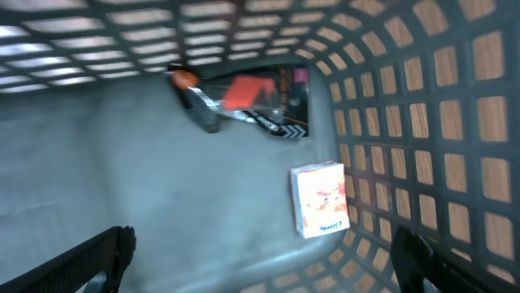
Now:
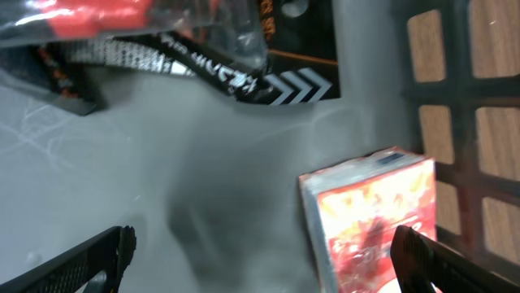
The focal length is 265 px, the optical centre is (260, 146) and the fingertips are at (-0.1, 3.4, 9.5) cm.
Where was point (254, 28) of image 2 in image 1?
[279, 108]
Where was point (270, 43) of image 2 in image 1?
[284, 114]
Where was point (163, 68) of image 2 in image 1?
[245, 119]
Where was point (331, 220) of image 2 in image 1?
[303, 183]
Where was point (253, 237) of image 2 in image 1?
[268, 196]
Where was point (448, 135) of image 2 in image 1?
[348, 155]
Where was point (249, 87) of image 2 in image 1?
[276, 129]
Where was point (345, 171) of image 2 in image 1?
[309, 166]
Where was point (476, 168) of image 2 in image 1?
[357, 168]
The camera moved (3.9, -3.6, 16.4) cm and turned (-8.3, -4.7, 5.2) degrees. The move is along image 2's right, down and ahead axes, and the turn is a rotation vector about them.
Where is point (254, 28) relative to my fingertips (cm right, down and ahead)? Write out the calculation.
In image 1: (279, 108)
Lens distortion: small
With the camera's turn undone = (279, 108) rotated by (8.3, 4.7, -5.2) degrees = (297, 65)
Shift in x = 297 - 254 = 43 px
Pixels from centre = 297 - 260 = 37 px
Depth = (focal length × move right - pixels from centre × move ahead) / shift = (265 × 3.9 - 37 × 16.4) / 43 = (1033.5 - 606.8) / 43 = 426.7 / 43 = 9.9 cm
Right of the camera = (x - centre x) × depth / focal length = (254 - 260) × 9.9 / 265 = -0.2 cm
Down from the camera = (y - centre y) × depth / focal length = (28 - 146) × 9.9 / 265 = -4.4 cm
Offset = (right, down, depth) - fingertips = (-0.2, -4.4, 9.9) - (-0.1, 3.4, 9.5) = (-0.1, -7.8, 0.4) cm
Between the fingers? no
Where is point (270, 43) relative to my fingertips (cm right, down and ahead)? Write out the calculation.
In image 1: (284, 114)
Lens distortion: small
With the camera's turn undone = (284, 114) rotated by (8.3, 4.7, -5.2) degrees = (302, 70)
Shift in x = 302 - 270 = 32 px
Pixels from centre = 302 - 260 = 42 px
Depth = (focal length × move right - pixels from centre × move ahead) / shift = (265 × 3.9 - 42 × 16.4) / 32 = (1033.5 - 688.8) / 32 = 344.7 / 32 = 10.8 cm
Right of the camera = (x - centre x) × depth / focal length = (270 - 260) × 10.8 / 265 = 0.4 cm
Down from the camera = (y - centre y) × depth / focal length = (43 - 146) × 10.8 / 265 = -4.2 cm
Offset = (right, down, depth) - fingertips = (0.4, -4.2, 10.8) - (-0.1, 3.4, 9.5) = (0.5, -7.6, 1.3) cm
Between the fingers? no
